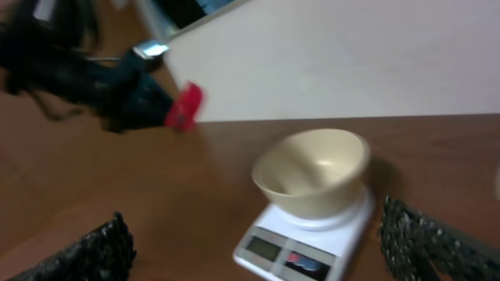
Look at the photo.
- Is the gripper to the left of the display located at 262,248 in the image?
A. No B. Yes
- B.
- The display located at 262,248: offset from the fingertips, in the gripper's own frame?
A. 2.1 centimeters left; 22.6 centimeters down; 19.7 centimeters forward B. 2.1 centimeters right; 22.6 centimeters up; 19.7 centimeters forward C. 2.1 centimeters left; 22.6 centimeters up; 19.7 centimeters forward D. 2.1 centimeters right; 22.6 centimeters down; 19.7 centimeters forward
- D.
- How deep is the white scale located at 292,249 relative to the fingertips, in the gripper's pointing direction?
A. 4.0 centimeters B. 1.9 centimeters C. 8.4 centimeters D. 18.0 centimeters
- D.
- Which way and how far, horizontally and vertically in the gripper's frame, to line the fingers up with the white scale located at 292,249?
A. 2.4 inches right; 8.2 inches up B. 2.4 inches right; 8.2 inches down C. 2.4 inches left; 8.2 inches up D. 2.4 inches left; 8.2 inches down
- B.
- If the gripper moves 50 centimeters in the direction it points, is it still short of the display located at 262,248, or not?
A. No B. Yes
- A.
